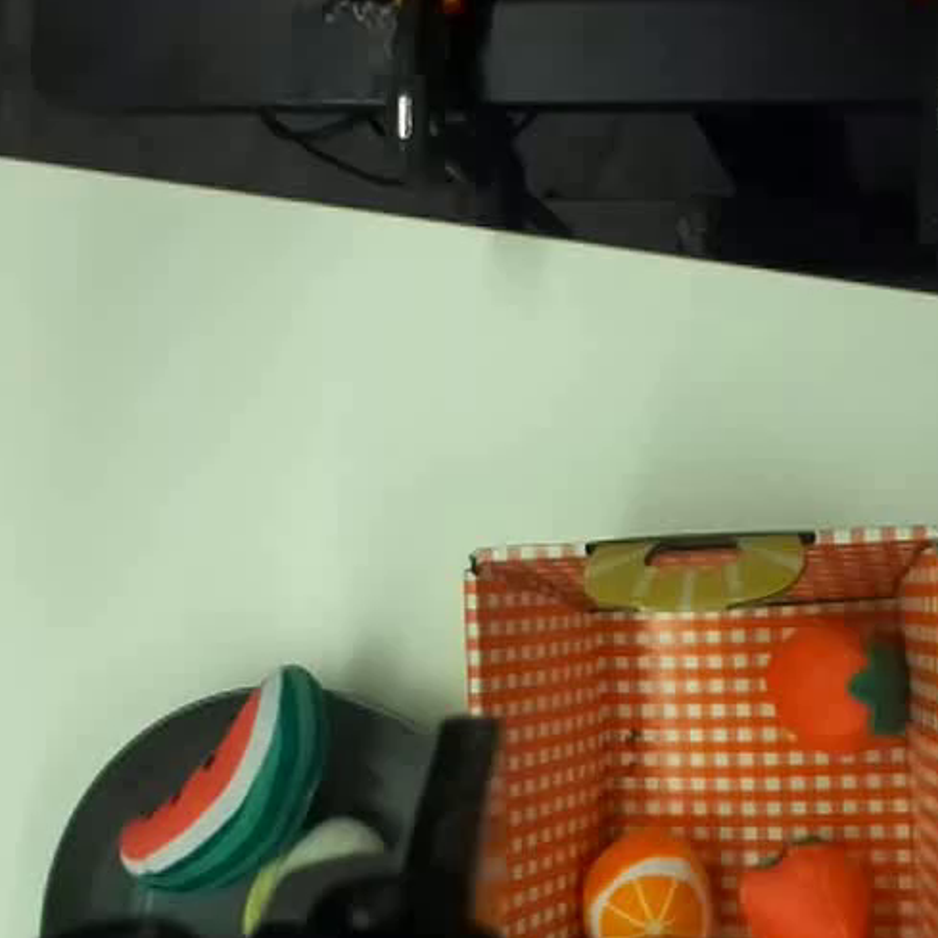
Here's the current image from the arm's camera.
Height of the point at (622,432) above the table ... 0.0 centimeters
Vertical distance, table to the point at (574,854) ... 5.0 centimeters
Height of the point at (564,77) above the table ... 3.5 centimeters
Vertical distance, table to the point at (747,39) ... 3.5 centimeters
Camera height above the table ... 61.3 centimeters
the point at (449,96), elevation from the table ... 4.0 centimeters
